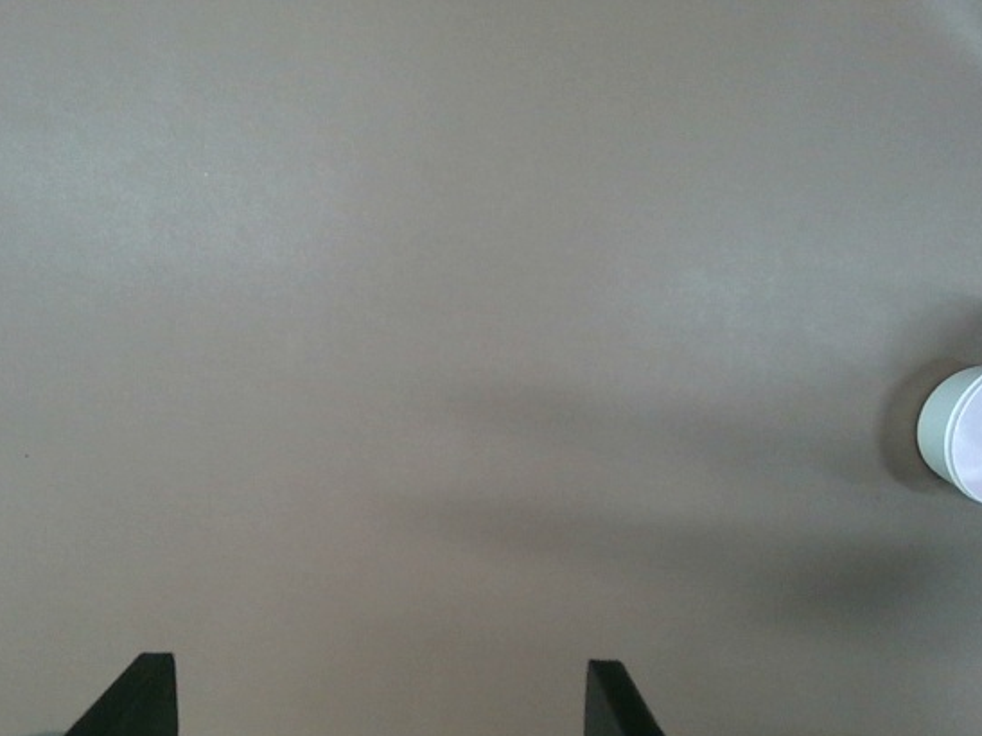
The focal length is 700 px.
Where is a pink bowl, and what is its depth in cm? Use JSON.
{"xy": [963, 435], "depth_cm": 53.8}
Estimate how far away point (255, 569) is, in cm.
56.0
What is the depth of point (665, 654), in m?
0.596
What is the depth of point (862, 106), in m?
0.527
